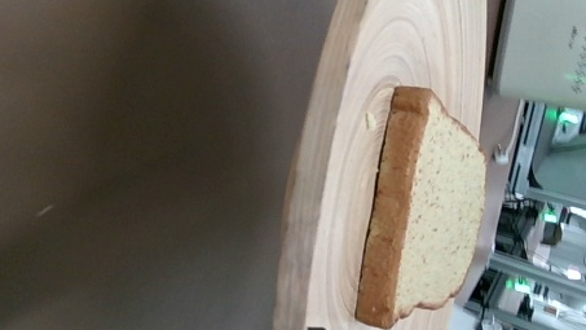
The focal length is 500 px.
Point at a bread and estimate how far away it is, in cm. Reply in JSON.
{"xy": [428, 206], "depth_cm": 24.1}
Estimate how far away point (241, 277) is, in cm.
36.0
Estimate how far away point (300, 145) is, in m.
0.127
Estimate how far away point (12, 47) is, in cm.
18.4
